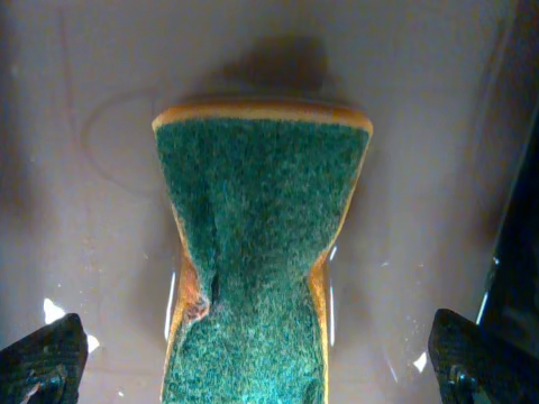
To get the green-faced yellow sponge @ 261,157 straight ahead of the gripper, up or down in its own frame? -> up
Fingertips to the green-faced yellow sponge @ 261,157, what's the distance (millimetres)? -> 45
